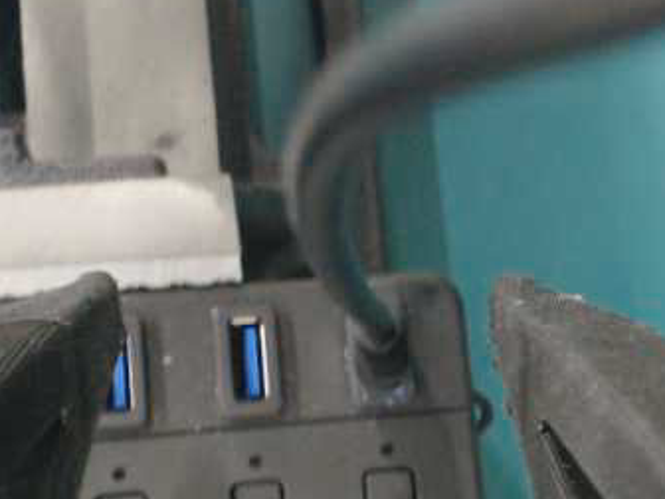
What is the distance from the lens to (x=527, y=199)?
0.266m

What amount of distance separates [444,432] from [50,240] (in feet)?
0.222

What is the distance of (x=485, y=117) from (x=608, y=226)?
0.112 feet

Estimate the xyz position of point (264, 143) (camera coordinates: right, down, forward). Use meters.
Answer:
(-0.014, -0.021, 0.256)

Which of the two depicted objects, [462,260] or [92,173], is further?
[462,260]

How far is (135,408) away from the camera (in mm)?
192

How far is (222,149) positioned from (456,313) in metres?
0.057

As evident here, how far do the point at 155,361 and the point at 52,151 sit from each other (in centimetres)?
5.1

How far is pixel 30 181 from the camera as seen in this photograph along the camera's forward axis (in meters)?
0.203

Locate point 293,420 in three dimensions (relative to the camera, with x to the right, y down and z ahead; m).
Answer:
(-0.006, 0.026, 0.197)

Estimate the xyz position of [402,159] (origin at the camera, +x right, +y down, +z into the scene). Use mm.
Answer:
(14, -18, 264)

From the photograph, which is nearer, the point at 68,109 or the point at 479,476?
the point at 479,476

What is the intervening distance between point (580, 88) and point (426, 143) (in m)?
0.036

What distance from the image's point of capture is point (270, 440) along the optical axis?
195mm

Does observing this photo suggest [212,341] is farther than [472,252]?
No

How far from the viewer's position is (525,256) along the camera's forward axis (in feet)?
0.865

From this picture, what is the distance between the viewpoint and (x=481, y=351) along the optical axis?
0.849ft

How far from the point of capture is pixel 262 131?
259mm

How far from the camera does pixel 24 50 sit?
22.9 centimetres

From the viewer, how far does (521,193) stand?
266mm

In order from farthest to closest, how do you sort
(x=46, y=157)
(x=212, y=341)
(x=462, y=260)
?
(x=462, y=260), (x=46, y=157), (x=212, y=341)

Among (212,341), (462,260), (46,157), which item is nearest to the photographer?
(212,341)
